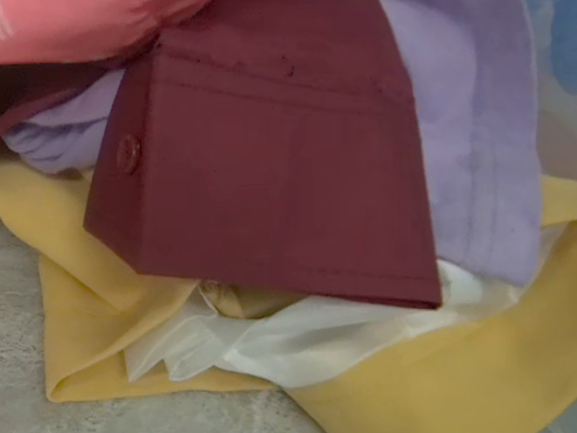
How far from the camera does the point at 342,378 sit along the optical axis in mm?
214

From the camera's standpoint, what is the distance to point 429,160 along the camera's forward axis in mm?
241

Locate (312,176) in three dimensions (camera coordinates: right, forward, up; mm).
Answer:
(5, 187, 10)

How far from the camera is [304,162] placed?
186mm

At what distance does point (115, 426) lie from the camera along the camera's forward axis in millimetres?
203

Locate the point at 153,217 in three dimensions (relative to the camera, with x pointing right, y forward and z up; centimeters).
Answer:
(-3.6, 16.0, 0.0)

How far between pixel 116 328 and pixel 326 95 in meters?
0.098

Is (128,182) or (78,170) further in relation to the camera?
(78,170)

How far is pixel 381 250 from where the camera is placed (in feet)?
0.645

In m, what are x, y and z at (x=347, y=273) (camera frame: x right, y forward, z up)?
(0.015, 0.192, -0.016)

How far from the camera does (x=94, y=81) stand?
0.654 feet

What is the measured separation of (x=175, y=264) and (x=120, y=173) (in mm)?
33

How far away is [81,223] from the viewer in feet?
0.709

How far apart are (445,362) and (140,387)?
0.331ft

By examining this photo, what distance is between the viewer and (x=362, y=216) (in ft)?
0.640

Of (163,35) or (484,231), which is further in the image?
(484,231)

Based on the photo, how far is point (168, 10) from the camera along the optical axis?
168mm

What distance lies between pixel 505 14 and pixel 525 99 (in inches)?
1.31

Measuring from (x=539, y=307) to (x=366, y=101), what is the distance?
91mm

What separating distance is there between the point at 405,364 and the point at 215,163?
0.094 meters
